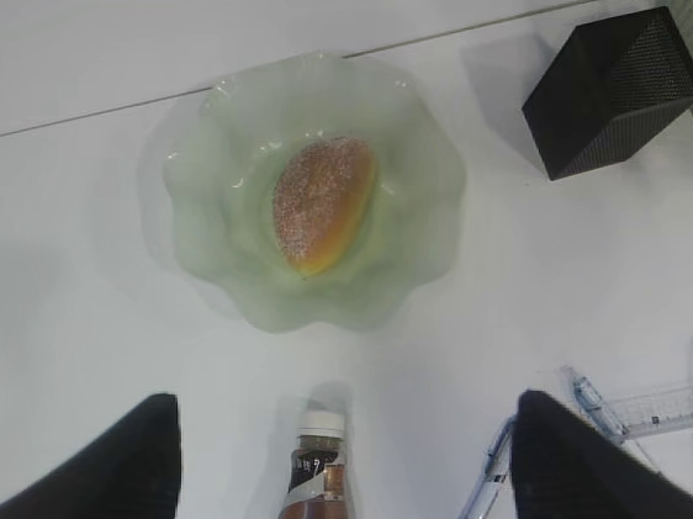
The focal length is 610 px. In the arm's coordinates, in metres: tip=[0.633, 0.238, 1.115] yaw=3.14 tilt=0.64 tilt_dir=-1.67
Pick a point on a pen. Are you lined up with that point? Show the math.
Pen: pixel (498, 462)
Spot straight below the gripper: (310, 438)
Gap right in the picture ≈ 0.138 m
Gap up in the picture ≈ -0.016 m
Picture right, in the arm's axes = (cos(yaw), sin(yaw)) = (cos(3.14), sin(3.14)) = (-1.000, 0.002)
Picture up, in the arm's axes = (-sin(yaw), cos(yaw)) = (-0.002, -1.000)
Move = gap right × picture right + gap up × picture up = 0.138 × (-1.000, 0.002) + (-0.016) × (-0.002, -1.000) = (-0.138, 0.016) m
Goal = tip + move = (0.633, 0.238) + (-0.138, 0.016) = (0.495, 0.254) m
Distance to move = √((-0.138)² + 0.016²) = 0.139 m
Lined up (within 0.02 m)? 0.139 ≥ 0.02, so no
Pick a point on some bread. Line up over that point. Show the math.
Bread: pixel (326, 184)
Spot straight below the gripper: (310, 438)
Gap right in the picture ≈ 0.007 m
Gap up in the picture ≈ 0.172 m
Picture right, in the arm's axes = (cos(yaw), sin(yaw)) = (cos(3.14), sin(3.14)) = (-1.000, 0.002)
Picture up, in the arm's axes = (-sin(yaw), cos(yaw)) = (-0.002, -1.000)
Move = gap right × picture right + gap up × picture up = 0.007 × (-1.000, 0.002) + 0.172 × (-0.002, -1.000) = (-0.007, -0.172) m
Goal = tip + move = (0.633, 0.238) + (-0.007, -0.172) = (0.626, 0.066) m
Distance to move = √((-0.007)² + (-0.172)²) = 0.172 m
Lined up to begin with (within 0.02 m)? 0.172 ≥ 0.02, so no
